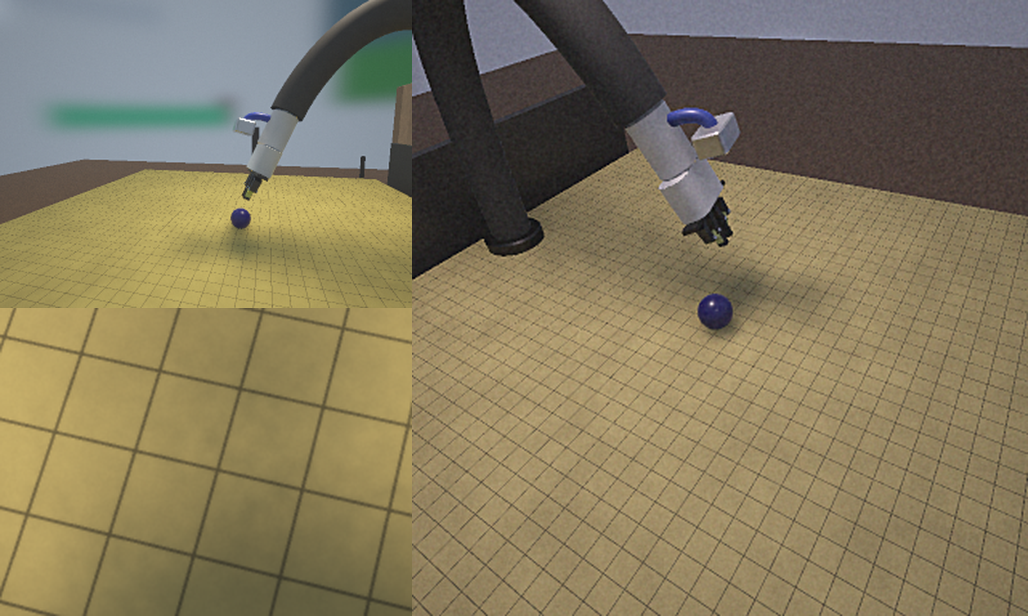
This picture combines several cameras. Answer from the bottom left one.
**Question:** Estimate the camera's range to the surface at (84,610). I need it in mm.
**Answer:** It's about 205 millimetres away.

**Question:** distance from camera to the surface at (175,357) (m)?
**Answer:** Maybe 0.216 metres.

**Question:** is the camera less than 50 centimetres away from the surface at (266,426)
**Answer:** Yes

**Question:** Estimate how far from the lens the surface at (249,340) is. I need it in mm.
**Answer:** Estimated at 213 millimetres.

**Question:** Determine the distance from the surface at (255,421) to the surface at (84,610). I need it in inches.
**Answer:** About 2.5 inches.

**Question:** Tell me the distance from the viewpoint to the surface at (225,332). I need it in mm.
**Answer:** About 215 millimetres from the camera.

